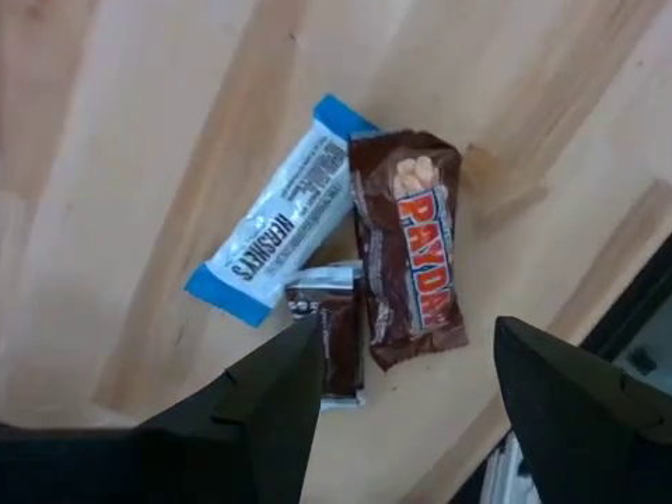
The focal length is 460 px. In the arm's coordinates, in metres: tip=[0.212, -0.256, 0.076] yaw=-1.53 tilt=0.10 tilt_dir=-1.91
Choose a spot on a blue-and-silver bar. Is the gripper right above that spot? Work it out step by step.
Blue-and-silver bar: at (276, 212)
Going straight down, the gripper lands at: (383, 249)
Error right in the picture ≈ -0.039 m
Error up in the picture ≈ 0.011 m
Picture right, in the arm's axes = (cos(yaw), sin(yaw)) = (cos(-1.53), sin(-1.53)) = (0.041, -0.999)
Picture up, in the arm's axes = (-sin(yaw), cos(yaw)) = (0.999, 0.041)
Move = error right · picture right + error up · picture up = -0.039 · (0.041, -0.999) + 0.011 · (0.999, 0.041) = (0.009, 0.039) m
Target = tip + move = (0.212, -0.256) + (0.009, 0.039) = (0.221, -0.217) m
Distance to move = √(0.009² + 0.039²) = 0.040 m
Lined up (within 0.02 m)? 0.040 ≥ 0.02, so no
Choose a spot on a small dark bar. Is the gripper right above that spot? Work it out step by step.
Small dark bar: at (338, 336)
Going straight down, the gripper lands at: (383, 249)
Error right in the picture ≈ -0.018 m
Error up in the picture ≈ -0.040 m
Picture right, in the arm's axes = (cos(yaw), sin(yaw)) = (cos(-1.53), sin(-1.53)) = (0.041, -0.999)
Picture up, in the arm's axes = (-sin(yaw), cos(yaw)) = (0.999, 0.041)
Move = error right · picture right + error up · picture up = -0.018 · (0.041, -0.999) + (-0.040) · (0.999, 0.041) = (-0.041, 0.016) m
Target = tip + move = (0.212, -0.256) + (-0.041, 0.016) = (0.171, -0.240) m
Distance to move = √((-0.041)² + 0.016²) = 0.044 m
Lined up (within 0.02 m)? 0.044 ≥ 0.02, so no
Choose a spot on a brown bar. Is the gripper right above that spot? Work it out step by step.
Brown bar: at (410, 238)
Going straight down, the gripper lands at: (383, 249)
Error right in the picture ≈ 0.009 m
Error up in the picture ≈ 0.005 m
Picture right, in the arm's axes = (cos(yaw), sin(yaw)) = (cos(-1.53), sin(-1.53)) = (0.041, -0.999)
Picture up, in the arm's axes = (-sin(yaw), cos(yaw)) = (0.999, 0.041)
Move = error right · picture right + error up · picture up = 0.009 · (0.041, -0.999) + 0.005 · (0.999, 0.041) = (0.005, -0.009) m
Target = tip + move = (0.212, -0.256) + (0.005, -0.009) = (0.217, -0.265) m
Distance to move = √(0.005² + (-0.009)²) = 0.010 m
Lined up (within 0.02 m)? 0.010 < 0.02, so yes
